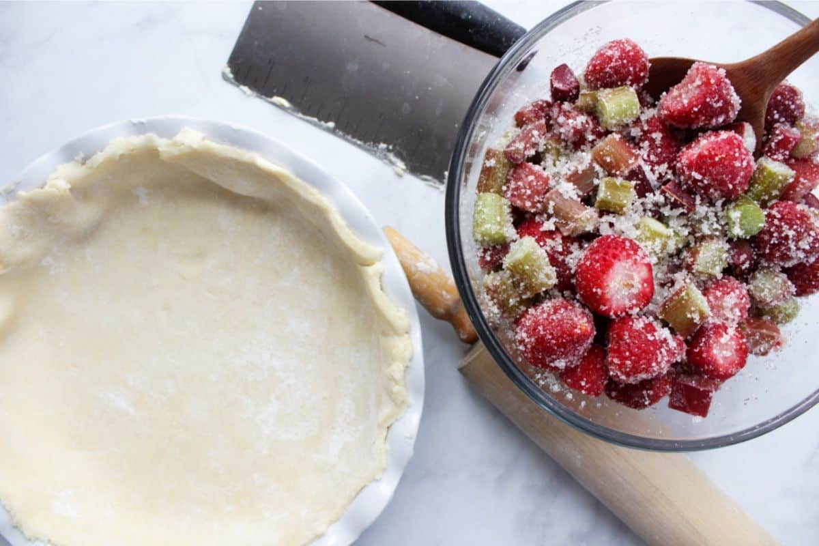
How far does the camera sit from the strawberry at (700,99)? 45.1 centimeters, roughly.
Between the wooden rolling pin handle at (431,286) and the green rhubarb chunk at (529,267), which is nearer the lens? That's the green rhubarb chunk.
Of pixel (89,372) and the red strawberry at (614,276), which lies nearer to the camera? Closer: the red strawberry at (614,276)
Using depth, how far is the red strawberry at (614,276) from the wooden rolling pin handle at (431,286)? About 12.6 centimeters.
